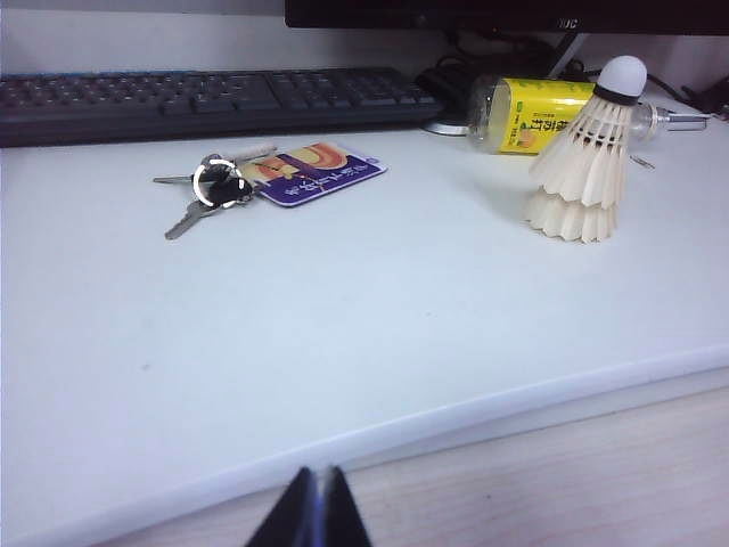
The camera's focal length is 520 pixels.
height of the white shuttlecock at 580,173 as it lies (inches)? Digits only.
4.3

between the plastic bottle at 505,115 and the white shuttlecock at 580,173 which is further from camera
plastic bottle

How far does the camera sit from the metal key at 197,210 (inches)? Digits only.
13.5

